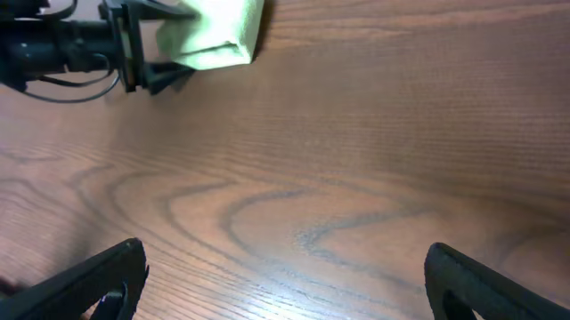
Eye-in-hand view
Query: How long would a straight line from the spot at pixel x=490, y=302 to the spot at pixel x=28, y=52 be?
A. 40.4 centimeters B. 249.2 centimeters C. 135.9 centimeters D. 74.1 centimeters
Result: A
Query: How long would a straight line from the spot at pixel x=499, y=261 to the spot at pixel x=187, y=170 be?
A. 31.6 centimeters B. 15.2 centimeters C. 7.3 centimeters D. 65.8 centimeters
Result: A
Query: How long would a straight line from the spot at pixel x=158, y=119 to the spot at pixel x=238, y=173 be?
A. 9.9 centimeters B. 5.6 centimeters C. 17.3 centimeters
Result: C
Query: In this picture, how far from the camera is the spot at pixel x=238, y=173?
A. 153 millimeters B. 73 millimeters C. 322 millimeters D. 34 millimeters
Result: C
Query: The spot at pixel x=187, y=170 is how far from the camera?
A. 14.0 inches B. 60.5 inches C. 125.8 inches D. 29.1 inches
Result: A
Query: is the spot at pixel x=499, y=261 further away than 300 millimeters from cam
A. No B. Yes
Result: A
